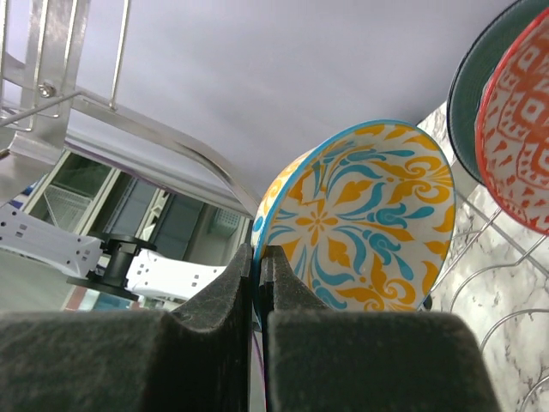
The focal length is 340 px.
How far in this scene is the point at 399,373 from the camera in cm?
3.1

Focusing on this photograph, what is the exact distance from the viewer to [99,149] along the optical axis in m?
0.679

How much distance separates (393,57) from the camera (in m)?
0.429

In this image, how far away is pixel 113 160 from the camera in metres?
0.686

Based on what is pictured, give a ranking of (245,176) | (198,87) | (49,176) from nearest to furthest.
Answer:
(198,87) → (245,176) → (49,176)

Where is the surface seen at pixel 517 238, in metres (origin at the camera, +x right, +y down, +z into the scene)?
(0.193, 0.024, 0.266)

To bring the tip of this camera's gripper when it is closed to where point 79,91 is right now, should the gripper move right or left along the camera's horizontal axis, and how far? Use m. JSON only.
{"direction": "left", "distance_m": 0.117}

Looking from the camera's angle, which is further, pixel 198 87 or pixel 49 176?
pixel 49 176

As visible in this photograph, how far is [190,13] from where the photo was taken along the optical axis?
42.7 cm

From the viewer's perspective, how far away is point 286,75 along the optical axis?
1.574ft

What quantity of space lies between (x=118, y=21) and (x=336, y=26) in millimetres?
293

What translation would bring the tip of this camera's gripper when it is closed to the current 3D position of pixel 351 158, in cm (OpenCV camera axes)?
(4.4, -4.3, 1.8)

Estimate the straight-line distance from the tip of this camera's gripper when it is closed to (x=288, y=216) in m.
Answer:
0.023

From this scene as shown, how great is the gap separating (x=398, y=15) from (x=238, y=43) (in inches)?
7.94

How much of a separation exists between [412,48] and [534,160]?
12.38 inches

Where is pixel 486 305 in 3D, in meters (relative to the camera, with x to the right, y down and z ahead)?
(0.170, 0.079, 0.269)

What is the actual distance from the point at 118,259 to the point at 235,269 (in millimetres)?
457

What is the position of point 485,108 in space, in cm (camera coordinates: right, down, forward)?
(9.3, -4.4, 14.8)

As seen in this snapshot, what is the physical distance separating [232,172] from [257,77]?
0.923ft

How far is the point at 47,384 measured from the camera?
3.0 cm

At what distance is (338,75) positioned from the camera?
1.527ft

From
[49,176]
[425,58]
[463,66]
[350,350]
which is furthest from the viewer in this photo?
[49,176]

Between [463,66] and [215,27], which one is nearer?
[463,66]

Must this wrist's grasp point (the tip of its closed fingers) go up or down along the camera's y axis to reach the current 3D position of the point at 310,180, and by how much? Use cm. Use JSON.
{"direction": "up", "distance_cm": 3.1}

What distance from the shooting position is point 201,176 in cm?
72.4

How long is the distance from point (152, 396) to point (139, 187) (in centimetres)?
229.2

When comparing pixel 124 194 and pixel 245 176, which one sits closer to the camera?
pixel 245 176
